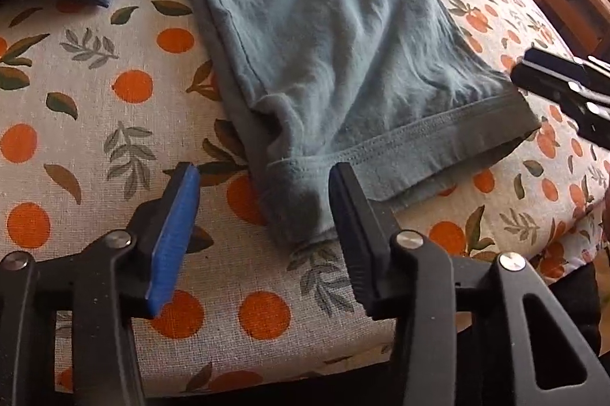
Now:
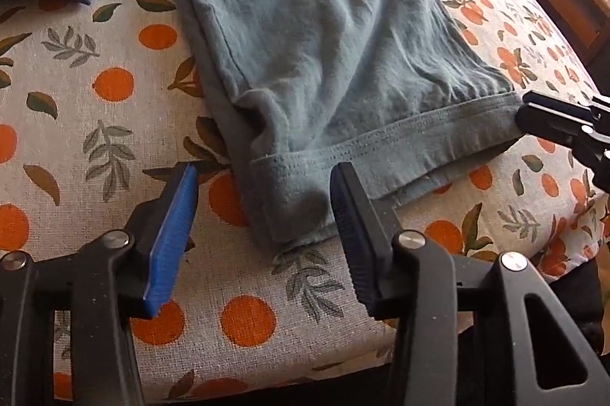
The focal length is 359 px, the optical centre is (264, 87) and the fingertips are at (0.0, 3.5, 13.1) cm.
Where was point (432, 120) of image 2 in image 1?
[435, 124]
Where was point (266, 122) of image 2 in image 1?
[283, 127]
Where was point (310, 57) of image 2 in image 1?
[324, 63]
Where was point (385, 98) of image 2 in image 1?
[390, 105]
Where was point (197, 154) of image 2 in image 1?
[216, 155]
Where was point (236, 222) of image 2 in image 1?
[254, 221]
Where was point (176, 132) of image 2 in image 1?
[195, 134]
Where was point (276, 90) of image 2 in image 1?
[291, 95]
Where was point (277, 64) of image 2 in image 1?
[292, 69]
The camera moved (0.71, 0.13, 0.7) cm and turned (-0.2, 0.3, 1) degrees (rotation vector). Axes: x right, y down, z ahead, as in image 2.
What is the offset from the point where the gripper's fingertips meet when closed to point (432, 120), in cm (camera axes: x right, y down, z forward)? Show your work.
In image 1: (435, 124)
Lens distortion: too large to triangulate
Depth by eye: about 17.5 cm
Right of the camera: about 8.9 cm
Down from the camera: about 1.8 cm
Offset = (right, down, depth) - fingertips = (8.9, 1.8, 17.5) - (0.0, 3.5, 13.1) = (8.9, -1.7, 4.4) cm
Between the fingers? no
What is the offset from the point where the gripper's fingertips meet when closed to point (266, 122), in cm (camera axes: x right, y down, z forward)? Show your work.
In image 1: (283, 127)
Lens distortion: small
Corrected for the turn = (283, 127) rotated by (0.2, -0.3, -1) degrees = (282, 125)
Shift in x = 282 - 266 = 16 px
Pixels from centre = 282 - 264 = 18 px
Depth = (focal length * move right - pixels from centre * move ahead) / shift = (359 * 0.71 - 18 * 0.7) / 16 = (254.89 - 12.6) / 16 = 242.29 / 16 = 15.1 cm
Right of the camera = (x - centre x) * depth / focal length = (266 - 264) * 15.1 / 359 = 0.1 cm
Down from the camera = (y - centre y) * depth / focal length = (122 - 87) * 15.1 / 359 = 1.5 cm
Offset = (right, down, depth) - fingertips = (0.1, 1.5, 15.1) - (0.0, 3.5, 13.1) = (0.1, -2.0, 2.0) cm
Between the fingers? no
